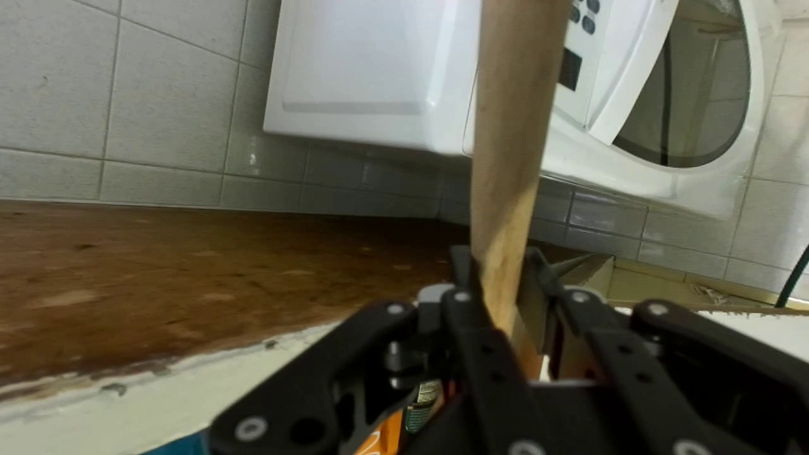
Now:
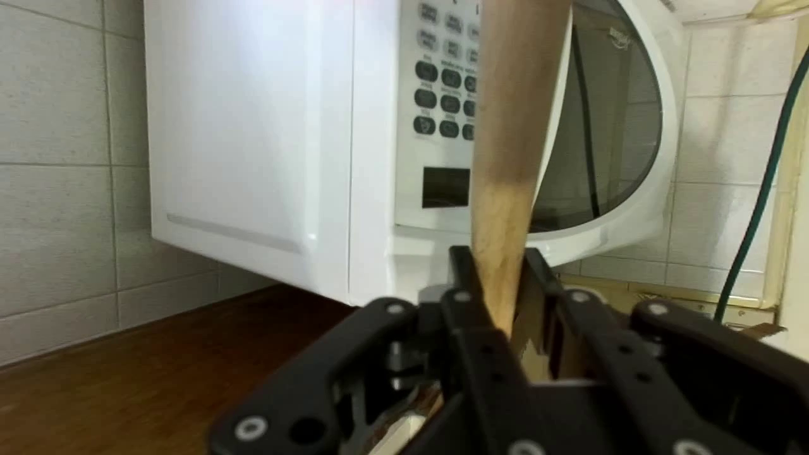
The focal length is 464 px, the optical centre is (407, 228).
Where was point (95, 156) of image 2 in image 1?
[229, 49]
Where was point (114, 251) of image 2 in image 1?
[228, 138]
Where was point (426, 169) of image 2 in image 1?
hidden
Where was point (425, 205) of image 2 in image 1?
hidden
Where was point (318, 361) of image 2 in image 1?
on the gripper
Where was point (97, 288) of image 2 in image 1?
[209, 165]
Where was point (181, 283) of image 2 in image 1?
[273, 185]
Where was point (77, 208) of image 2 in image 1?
[208, 90]
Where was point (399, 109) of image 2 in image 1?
out of view
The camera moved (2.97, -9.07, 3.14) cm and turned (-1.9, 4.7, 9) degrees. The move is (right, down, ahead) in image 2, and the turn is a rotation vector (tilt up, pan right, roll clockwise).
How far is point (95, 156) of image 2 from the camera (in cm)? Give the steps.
Same point in image 1: (229, 49)
Lens distortion: small
Without the rotation = (229, 49) rotated by (1.9, -4.7, -9) degrees = (152, 59)
Disparity in y = 59 - 156 = -97 px
Pixels from centre = 59 - 228 = -169 px
Depth = (focal length * move down - pixels from centre * move ahead) / disparity = (464 * (-9.07) - (-169) * 3.14) / (-97) = (-4208.48 - (-530.66)) / (-97) = -3677.82 / (-97) = 37.9 cm
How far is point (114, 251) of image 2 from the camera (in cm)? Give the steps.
Same point in image 1: (228, 138)
Lens distortion: small
Without the rotation = (228, 138) rotated by (1.9, -4.7, -9) degrees = (168, 152)
Disparity in y = 152 - 251 = -99 px
Pixels from centre = 152 - 228 = -76 px
Depth = (focal length * move down - pixels from centre * move ahead) / disparity = (464 * (-9.07) - (-76) * 3.14) / (-99) = (-4208.48 - (-238.64)) / (-99) = -3969.84 / (-99) = 40.1 cm
